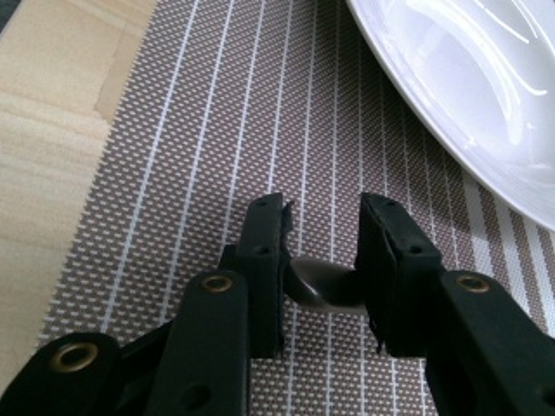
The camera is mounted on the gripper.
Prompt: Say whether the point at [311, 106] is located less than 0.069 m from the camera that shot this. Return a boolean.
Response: false

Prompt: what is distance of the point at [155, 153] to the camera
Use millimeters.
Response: It's roughly 112 mm from the lens.

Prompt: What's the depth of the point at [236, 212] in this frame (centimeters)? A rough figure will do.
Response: Maybe 12 cm.

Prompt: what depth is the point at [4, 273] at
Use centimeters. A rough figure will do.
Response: Maybe 9 cm.

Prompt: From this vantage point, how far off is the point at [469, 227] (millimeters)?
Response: Its depth is about 168 mm.

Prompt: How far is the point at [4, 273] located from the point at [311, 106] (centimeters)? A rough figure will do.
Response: Around 11 cm.

